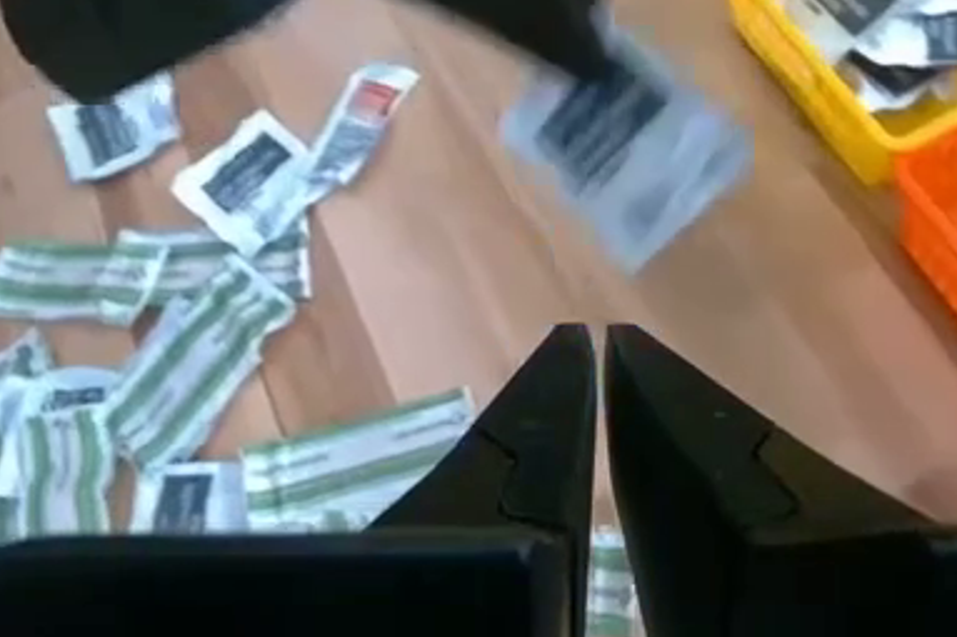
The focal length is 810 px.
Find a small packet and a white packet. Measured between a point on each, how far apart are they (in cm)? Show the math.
Small packet: at (191, 500), depth ~ 29.2 cm
White packet: at (111, 136), depth ~ 36.6 cm
Difference in the image plane ~ 15.5 cm
Depth difference = 36.6 - 29.2 = 7.4 cm
Total distance = sqrt(difference in the image plane**2 + depth difference**2) = sqrt(15.5**2 + 7.4**2) = 17.2 cm
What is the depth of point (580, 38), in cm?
19.6
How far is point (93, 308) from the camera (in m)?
0.328
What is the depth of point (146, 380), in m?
0.311
